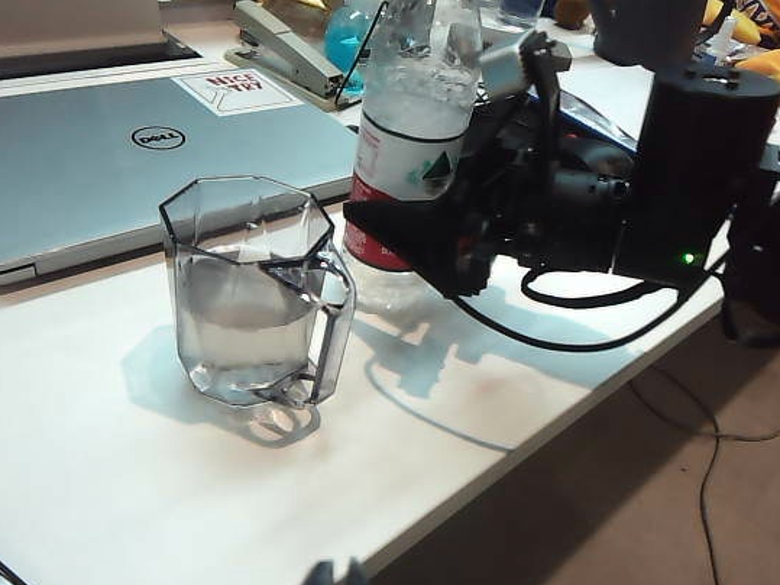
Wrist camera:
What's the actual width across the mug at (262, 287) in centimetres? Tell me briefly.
For the mug at (262, 287), the width is 8.9 cm.
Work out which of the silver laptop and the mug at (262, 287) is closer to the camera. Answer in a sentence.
Measured from the camera, the closer of the silver laptop and the mug at (262, 287) is the mug.
